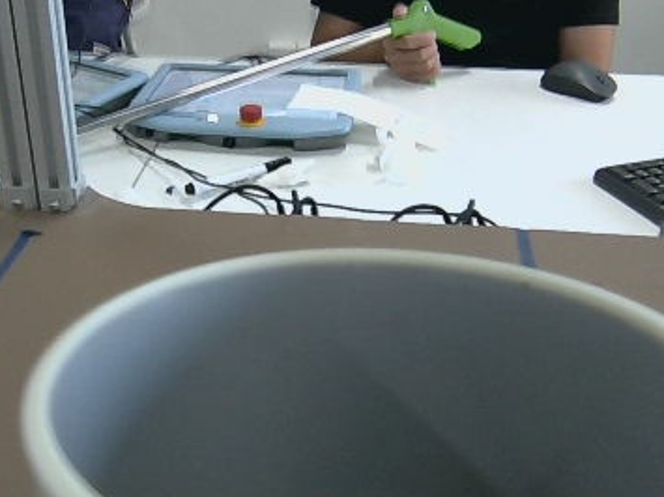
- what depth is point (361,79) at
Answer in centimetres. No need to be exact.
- 131 centimetres
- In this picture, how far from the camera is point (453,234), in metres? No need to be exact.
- 0.72 metres
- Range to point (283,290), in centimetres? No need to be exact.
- 16 centimetres
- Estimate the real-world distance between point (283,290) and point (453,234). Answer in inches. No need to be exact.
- 22 inches
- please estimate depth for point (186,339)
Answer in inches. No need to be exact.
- 6 inches
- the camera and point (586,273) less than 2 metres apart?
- Yes
